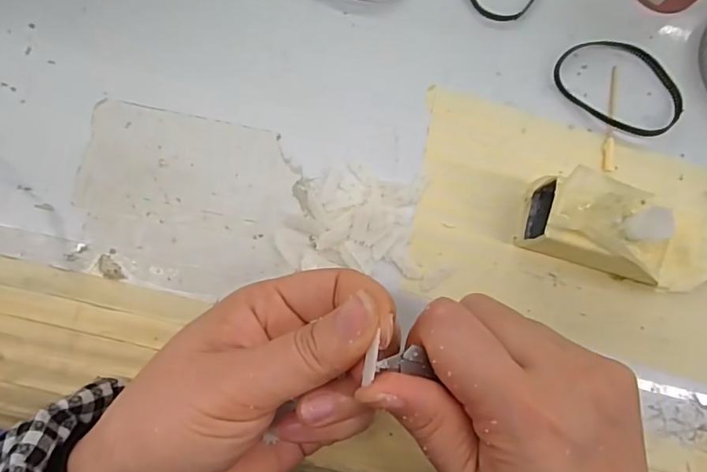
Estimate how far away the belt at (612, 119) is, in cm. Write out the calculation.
Endpoints: (565, 50), (676, 122)
Physical span ≈ 7.1 cm
Apparent span = √((676 - 565)² + (122 - 50)²) = 132 px
Focal length ≈ 510 px
Depth = focal length × physical span / apparent span = 510 × 7.1 / 132 = 27.4 cm
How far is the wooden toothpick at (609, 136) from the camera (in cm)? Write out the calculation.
Endpoints: (612, 67), (608, 172)
Physical span ≈ 5.6 cm
Apparent span = √((612 - 608)² + (172 - 67)²) = 105 px
Depth = focal length × physical span / apparent span = 510 × 5.6 / 105 = 27.2 cm
